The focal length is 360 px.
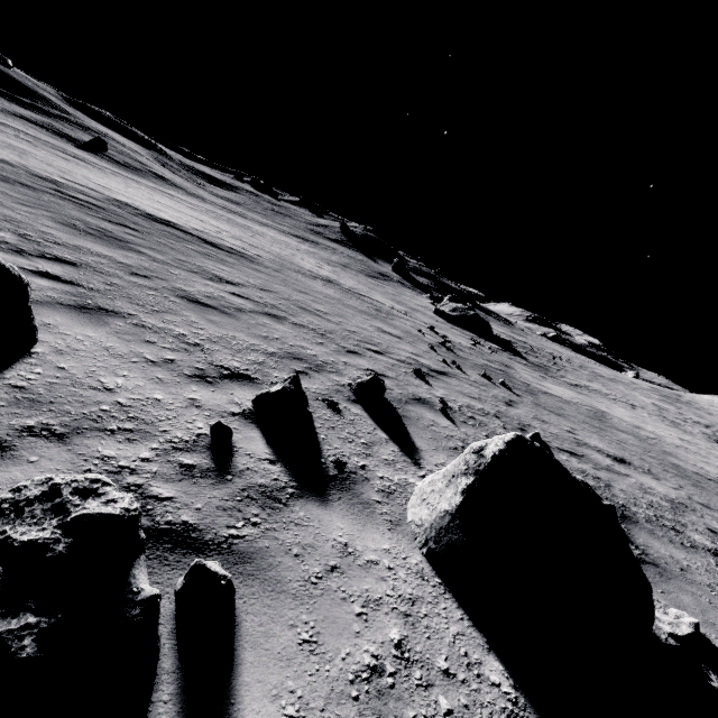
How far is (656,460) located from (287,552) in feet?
47.3

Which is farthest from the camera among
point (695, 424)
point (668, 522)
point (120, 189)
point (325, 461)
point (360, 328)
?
point (695, 424)

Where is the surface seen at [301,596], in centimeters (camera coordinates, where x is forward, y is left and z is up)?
(236, 38, -156)

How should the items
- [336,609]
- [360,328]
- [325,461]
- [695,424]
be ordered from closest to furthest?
[336,609]
[325,461]
[360,328]
[695,424]

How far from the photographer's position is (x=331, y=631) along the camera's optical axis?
7.32 feet

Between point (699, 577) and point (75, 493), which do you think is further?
point (699, 577)

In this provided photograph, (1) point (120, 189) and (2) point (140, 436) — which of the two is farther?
(1) point (120, 189)

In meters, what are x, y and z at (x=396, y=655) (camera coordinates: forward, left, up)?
(2.26, -0.24, -1.87)

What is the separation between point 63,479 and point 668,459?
17444 mm

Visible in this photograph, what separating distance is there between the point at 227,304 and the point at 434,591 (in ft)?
22.8

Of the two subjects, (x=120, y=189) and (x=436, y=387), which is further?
(x=120, y=189)

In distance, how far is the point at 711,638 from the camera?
399cm

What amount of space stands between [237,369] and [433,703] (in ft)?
13.8

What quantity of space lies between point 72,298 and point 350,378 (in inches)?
175

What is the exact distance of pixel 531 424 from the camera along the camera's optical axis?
9.62 m

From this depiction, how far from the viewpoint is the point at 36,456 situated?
247 centimetres

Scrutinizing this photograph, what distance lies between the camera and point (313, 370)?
21.3 ft

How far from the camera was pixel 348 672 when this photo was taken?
2.05m

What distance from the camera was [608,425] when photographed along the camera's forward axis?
14688 mm

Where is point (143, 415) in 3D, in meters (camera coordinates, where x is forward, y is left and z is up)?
(3.35, 2.01, -0.53)

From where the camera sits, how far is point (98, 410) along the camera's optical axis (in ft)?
10.4

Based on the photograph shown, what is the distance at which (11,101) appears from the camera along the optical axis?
40188mm

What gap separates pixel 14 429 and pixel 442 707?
11.1ft
